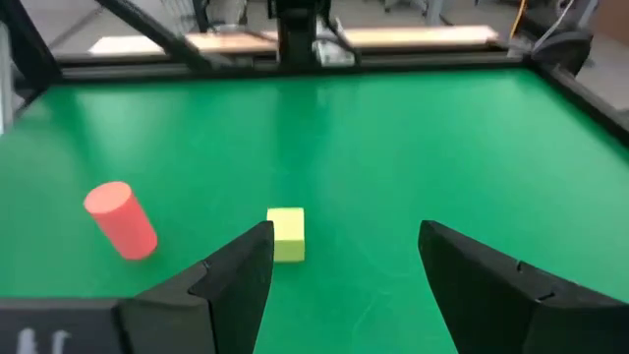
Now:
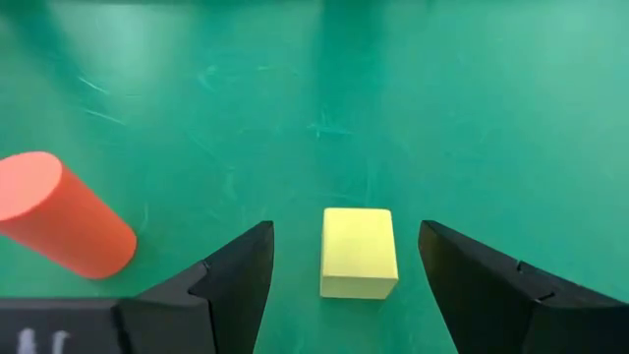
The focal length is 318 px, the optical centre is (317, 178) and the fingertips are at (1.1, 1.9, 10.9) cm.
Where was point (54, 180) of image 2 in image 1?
[125, 197]
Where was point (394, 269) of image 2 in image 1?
[302, 236]
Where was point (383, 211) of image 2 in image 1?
[299, 209]
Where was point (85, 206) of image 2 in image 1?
[135, 213]
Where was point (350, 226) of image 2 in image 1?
[280, 216]
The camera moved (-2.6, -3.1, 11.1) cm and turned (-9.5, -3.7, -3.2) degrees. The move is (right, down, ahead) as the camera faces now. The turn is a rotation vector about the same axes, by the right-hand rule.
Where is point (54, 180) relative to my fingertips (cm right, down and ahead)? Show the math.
Same point in image 1: (125, 197)
Lens distortion: small
With the camera's turn undone = (125, 197) rotated by (9.5, 3.7, 3.2) degrees = (152, 134)
Disparity in x = 152 − 54 = 98 px
Pixels from centre = 152 − 317 = -165 px
Depth = (focal length × move right − pixels from centre × move ahead) ÷ disparity = (318 × (-2.6) − (-165) × 11.1) ÷ 98 = (-826.8 − (-1831.5)) ÷ 98 = 1004.7 ÷ 98 = 10.3 cm
Right of the camera = (x − centre x) × depth ÷ focal length = (54 − 317) × 10.3 ÷ 318 = -8.5 cm
Down from the camera = (y − centre y) × depth ÷ focal length = (180 − 178) × 10.3 ÷ 318 = 0.1 cm
Offset = (right, down, depth) − fingertips = (-8.5, 0.1, 10.3) − (1.1, 1.9, 10.9) = (-9.6, -1.8, -0.6) cm
If I closed now, would that point be between the fingertips? no
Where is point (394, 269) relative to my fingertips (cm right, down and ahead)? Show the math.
Same point in image 1: (302, 236)
Lens distortion: small
With the camera's turn undone = (302, 236) rotated by (9.5, 3.7, 3.2) degrees = (321, 182)
Disparity in y = 182 − 269 = -87 px
Pixels from centre = 182 − 178 = 4 px
Depth = (focal length × move down − pixels from centre × move ahead) ÷ disparity = (318 × (-3.1) − 4 × 11.1) ÷ (-87) = (-985.8 − 44.4) ÷ (-87) = -1030.2 ÷ (-87) = 11.8 cm
Right of the camera = (x − centre x) × depth ÷ focal length = (394 − 317) × 11.8 ÷ 318 = 2.9 cm
Down from the camera = (y − centre y) × depth ÷ focal length = (269 − 178) × 11.8 ÷ 318 = 3.4 cm
Offset = (right, down, depth) − fingertips = (2.9, 3.4, 11.8) − (1.1, 1.9, 10.9) = (1.8, 1.5, 0.9) cm
If I closed now, would that point be between the fingertips? maybe
